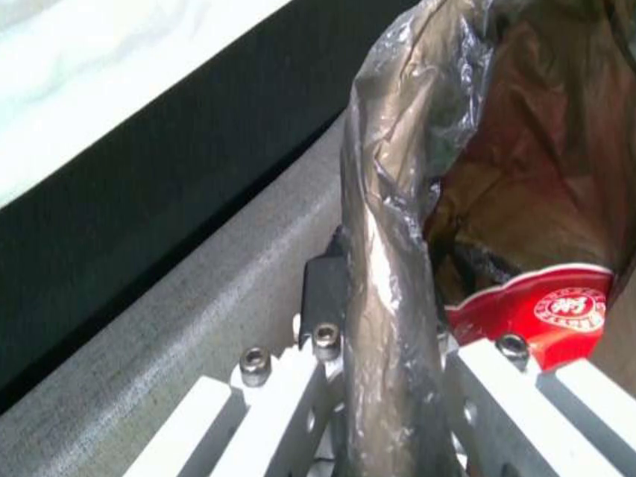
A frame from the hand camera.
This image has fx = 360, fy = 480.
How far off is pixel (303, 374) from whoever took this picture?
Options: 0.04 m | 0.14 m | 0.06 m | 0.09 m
0.09 m
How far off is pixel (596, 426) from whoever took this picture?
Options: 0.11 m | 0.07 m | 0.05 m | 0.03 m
0.07 m
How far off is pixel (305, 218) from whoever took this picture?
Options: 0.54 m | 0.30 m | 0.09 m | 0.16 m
0.30 m
